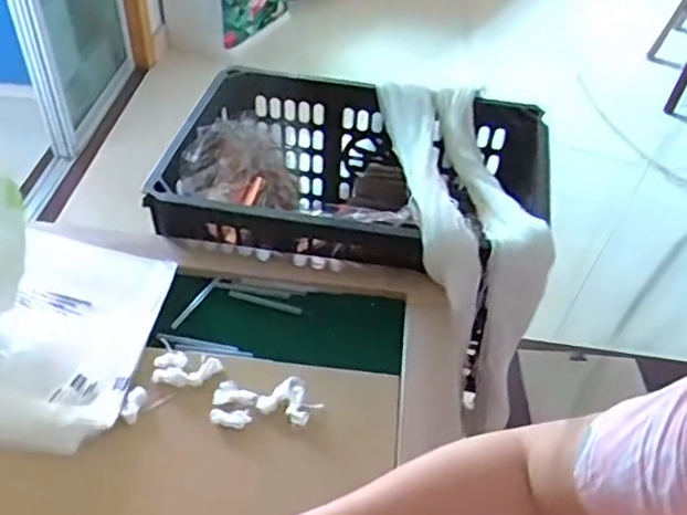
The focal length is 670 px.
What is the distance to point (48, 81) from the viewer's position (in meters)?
2.102

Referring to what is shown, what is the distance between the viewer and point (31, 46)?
2.069 m

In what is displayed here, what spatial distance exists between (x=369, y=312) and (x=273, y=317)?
9.8 centimetres

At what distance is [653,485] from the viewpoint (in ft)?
1.158

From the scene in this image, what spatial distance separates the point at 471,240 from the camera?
0.697 m

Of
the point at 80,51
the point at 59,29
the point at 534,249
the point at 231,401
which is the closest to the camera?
the point at 231,401

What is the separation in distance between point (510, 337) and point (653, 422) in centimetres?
38.6

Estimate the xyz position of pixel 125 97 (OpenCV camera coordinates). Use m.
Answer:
(-0.890, -0.651, 2.726)

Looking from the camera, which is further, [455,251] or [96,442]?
[455,251]

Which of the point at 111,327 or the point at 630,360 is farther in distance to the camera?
the point at 630,360

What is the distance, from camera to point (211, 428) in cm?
56.9

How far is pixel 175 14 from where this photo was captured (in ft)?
8.871

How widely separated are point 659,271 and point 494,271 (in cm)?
213.2

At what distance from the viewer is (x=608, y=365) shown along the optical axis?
1.090 metres

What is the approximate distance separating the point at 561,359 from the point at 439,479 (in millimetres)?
705

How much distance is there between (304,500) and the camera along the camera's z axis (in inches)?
20.95

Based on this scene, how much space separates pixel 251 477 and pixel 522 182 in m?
0.638

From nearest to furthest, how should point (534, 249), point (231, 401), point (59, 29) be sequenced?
point (231, 401), point (534, 249), point (59, 29)

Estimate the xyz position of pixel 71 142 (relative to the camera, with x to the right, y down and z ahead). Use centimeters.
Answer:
(-90.1, -38.2, 221.1)

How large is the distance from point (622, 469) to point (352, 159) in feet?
2.254

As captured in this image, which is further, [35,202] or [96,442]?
[35,202]

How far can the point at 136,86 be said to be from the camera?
9.064 ft

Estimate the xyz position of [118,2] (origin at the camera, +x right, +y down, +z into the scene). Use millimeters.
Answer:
(-851, -964, 2530)
